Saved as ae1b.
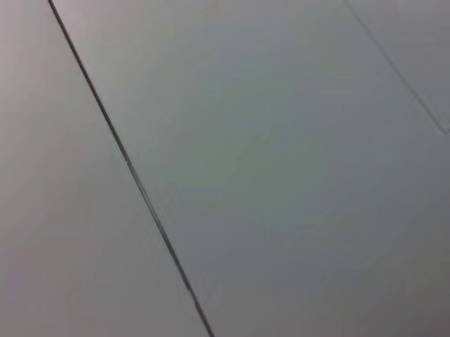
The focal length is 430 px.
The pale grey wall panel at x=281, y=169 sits 18 inches from the camera.
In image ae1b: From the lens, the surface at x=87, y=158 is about 17 inches away.
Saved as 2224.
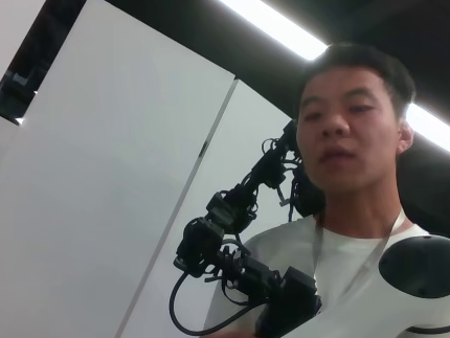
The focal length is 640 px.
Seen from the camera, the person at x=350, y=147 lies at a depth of 34 inches.
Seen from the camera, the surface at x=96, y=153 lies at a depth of 53 inches.
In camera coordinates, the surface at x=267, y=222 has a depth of 61 inches.
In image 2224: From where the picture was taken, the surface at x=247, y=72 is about 192 inches away.
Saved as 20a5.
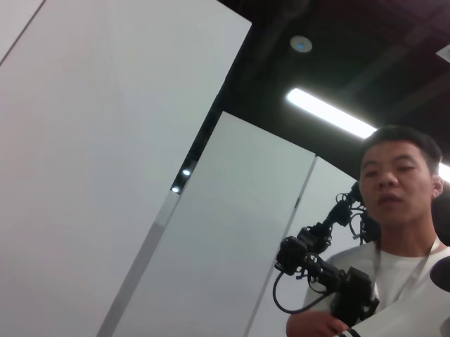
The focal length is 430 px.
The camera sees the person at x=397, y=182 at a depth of 34 inches.
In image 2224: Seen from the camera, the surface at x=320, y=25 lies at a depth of 173 inches.
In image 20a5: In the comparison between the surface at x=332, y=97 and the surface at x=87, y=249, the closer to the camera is the surface at x=87, y=249.
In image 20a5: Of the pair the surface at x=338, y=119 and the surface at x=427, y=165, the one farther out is the surface at x=338, y=119.
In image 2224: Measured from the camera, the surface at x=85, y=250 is 51 inches away.
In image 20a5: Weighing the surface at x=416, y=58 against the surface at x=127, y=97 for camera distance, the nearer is the surface at x=127, y=97.
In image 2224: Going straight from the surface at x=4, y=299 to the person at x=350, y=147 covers 29 inches.
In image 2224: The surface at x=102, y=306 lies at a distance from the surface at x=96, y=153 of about 13 inches.
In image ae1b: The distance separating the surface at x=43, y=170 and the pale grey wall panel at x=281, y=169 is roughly 10 inches.
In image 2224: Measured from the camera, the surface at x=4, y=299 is 48 inches away.
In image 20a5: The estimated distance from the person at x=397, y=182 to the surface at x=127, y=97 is 22 inches.
